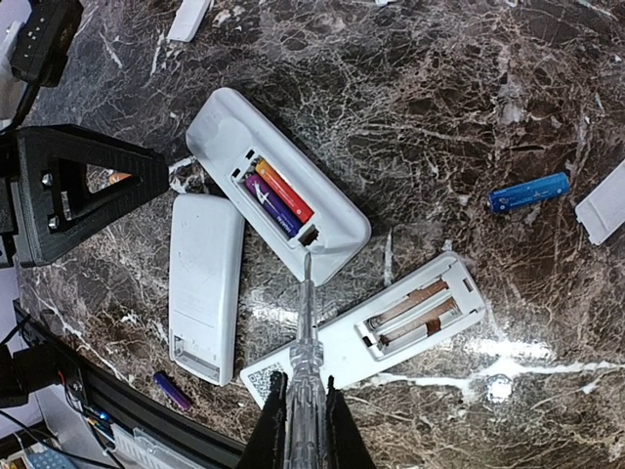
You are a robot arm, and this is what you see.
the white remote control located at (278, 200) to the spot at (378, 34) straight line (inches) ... 4
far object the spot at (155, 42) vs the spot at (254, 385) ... spot at (155, 42)
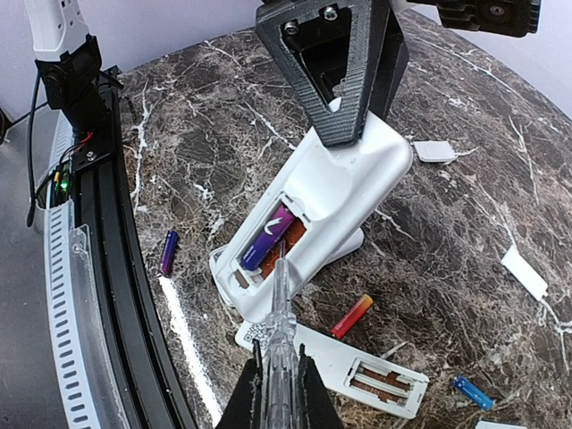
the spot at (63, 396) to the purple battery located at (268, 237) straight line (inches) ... 10
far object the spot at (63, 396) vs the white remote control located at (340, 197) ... spot at (63, 396)
